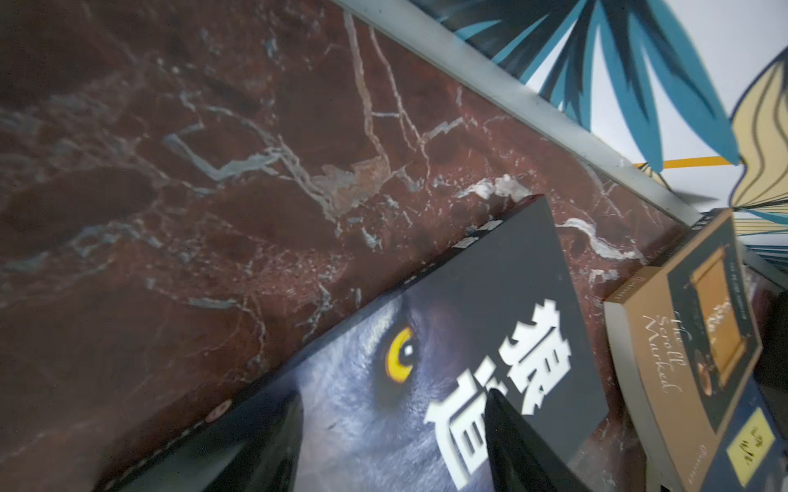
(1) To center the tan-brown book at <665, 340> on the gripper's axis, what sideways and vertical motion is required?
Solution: You'd move 0.210 meters to the right and 0.070 meters down.
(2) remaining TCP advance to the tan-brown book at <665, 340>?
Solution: Around 0.096 meters to go.
